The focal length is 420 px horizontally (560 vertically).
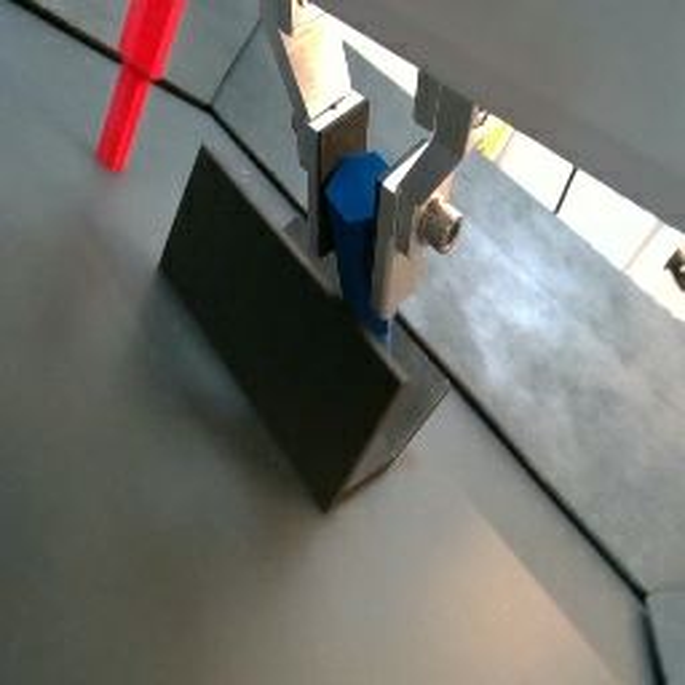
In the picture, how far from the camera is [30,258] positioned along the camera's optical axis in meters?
0.147

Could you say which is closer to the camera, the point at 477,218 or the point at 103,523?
the point at 103,523

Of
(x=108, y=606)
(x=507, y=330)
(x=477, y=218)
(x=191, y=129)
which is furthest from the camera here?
(x=477, y=218)

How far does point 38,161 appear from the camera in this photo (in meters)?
0.193

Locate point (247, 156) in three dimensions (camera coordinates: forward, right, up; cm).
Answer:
(46.8, -9.7, 15.9)

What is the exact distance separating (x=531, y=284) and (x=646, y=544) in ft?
0.602

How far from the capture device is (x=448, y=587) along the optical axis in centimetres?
16.8

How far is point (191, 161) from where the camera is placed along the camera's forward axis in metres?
0.333

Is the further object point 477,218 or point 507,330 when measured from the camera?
point 477,218

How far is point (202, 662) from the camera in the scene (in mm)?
93

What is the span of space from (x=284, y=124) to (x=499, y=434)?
34.5cm

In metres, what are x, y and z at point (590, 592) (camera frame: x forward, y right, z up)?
(0.251, 0.154, -0.112)

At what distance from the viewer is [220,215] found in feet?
0.577

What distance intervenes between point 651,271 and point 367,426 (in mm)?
456

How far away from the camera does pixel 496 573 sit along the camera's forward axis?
19.7cm

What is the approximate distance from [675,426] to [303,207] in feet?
1.194

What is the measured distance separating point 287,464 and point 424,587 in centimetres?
6.3

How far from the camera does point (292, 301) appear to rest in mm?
158

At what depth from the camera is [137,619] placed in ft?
0.300

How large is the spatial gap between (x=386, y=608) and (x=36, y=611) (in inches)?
3.91

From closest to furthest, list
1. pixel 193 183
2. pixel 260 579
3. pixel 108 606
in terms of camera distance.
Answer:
pixel 108 606, pixel 260 579, pixel 193 183

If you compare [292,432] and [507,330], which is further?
[507,330]

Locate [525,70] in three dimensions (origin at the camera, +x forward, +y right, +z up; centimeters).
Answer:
(6.3, 2.9, 3.1)
